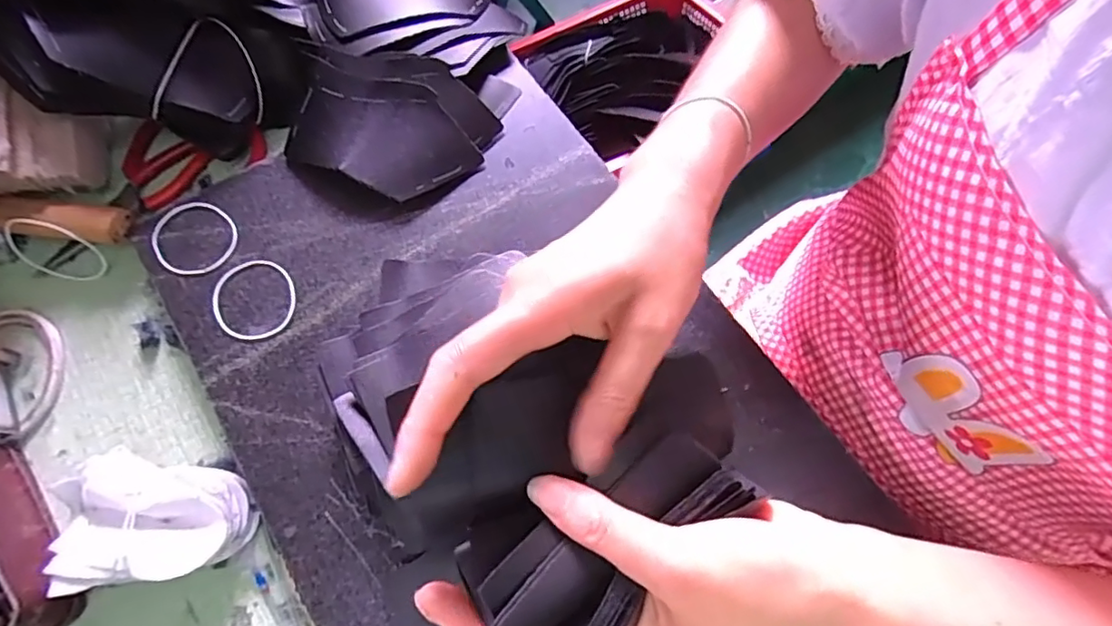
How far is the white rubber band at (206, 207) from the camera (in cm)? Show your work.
Edge pixels: (150, 238), (238, 238)
Actual span ~ 5.9 cm
Span in pixels = 238 - 150 = 88 px
Focal length ~ 580 px
Depth = focal length * actual span / span in pixels = 580 * 5.9 / 88 = 38.9 cm
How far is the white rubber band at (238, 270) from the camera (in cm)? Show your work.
Edge pixels: (211, 300), (297, 300)
Actual span ~ 5.5 cm
Span in pixels = 297 - 211 = 86 px
Depth = focal length * actual span / span in pixels = 580 * 5.5 / 86 = 37.1 cm
